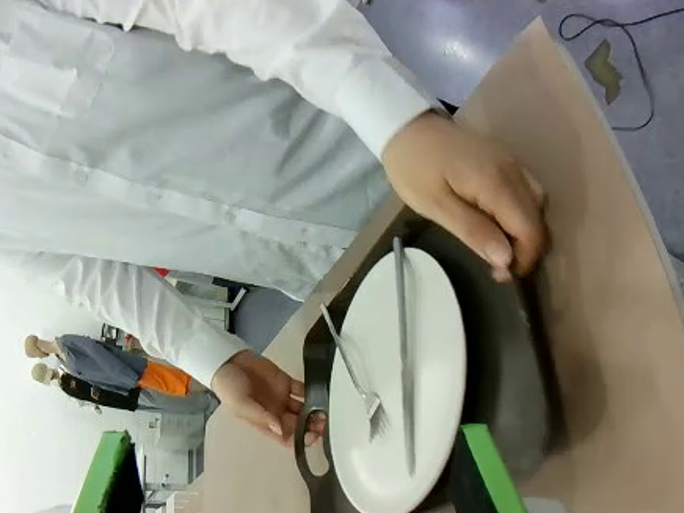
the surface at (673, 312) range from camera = 30.3 cm
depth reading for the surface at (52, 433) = 482.8 cm
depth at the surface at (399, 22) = 260.5 cm
